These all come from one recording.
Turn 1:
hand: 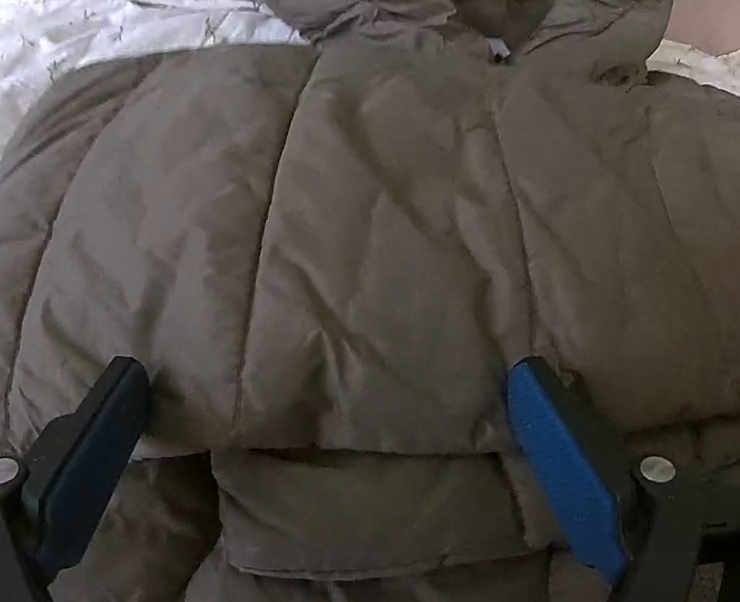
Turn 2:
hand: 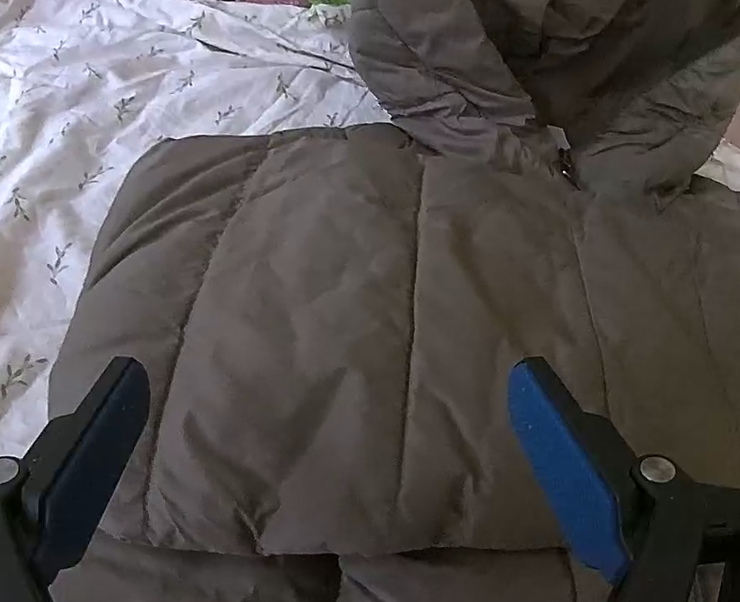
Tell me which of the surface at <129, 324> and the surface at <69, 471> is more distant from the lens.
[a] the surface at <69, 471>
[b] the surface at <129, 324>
b
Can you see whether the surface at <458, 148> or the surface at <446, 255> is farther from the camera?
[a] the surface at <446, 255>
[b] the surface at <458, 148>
b
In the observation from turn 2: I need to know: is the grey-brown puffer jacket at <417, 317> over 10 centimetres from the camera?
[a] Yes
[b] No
a
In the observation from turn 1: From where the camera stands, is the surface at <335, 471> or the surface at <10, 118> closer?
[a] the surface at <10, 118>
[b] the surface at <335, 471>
b
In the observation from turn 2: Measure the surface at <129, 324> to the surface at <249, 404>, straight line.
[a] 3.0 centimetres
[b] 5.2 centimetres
b
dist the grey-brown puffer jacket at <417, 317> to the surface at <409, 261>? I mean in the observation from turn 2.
2.4 centimetres
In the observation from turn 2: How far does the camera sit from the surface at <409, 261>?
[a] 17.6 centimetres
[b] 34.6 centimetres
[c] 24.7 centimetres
a
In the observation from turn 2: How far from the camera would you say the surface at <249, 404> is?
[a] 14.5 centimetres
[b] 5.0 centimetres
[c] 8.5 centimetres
a
